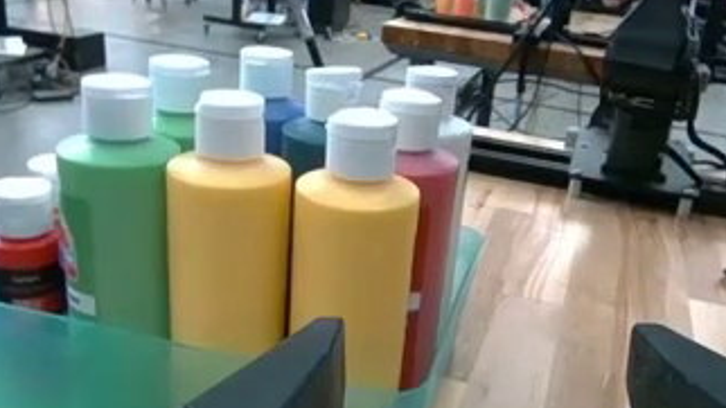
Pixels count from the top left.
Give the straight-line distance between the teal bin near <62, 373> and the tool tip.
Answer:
Approximately 29.0 cm
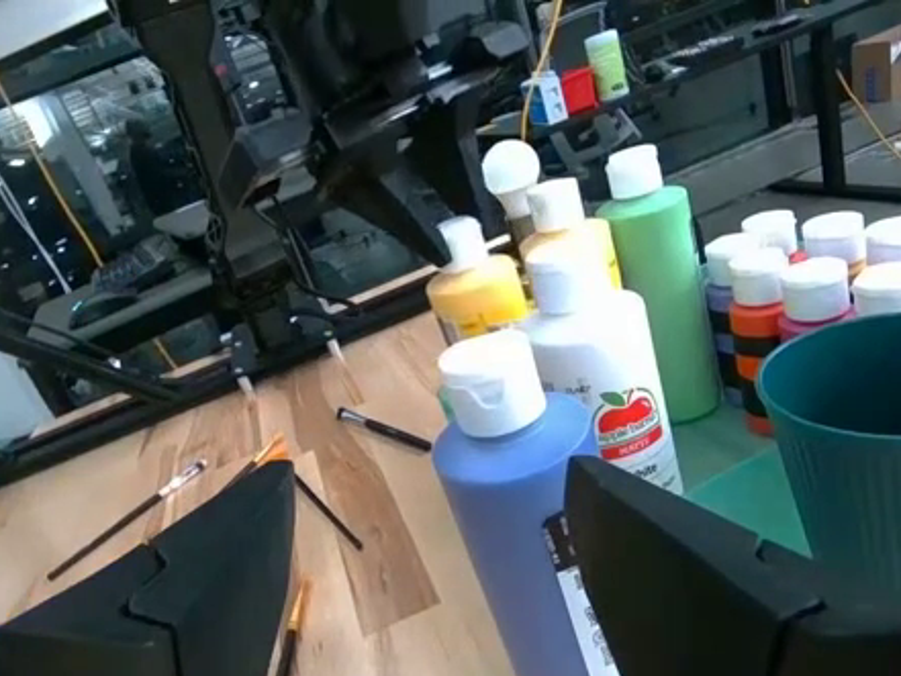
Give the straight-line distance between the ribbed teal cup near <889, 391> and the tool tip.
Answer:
Approximately 22.9 cm
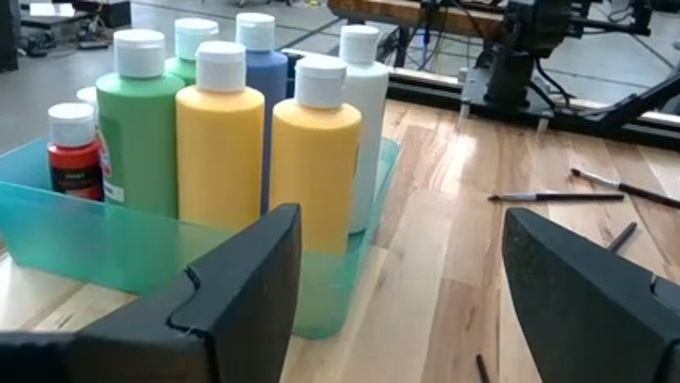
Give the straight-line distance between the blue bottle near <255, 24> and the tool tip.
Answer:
Approximately 26.6 cm
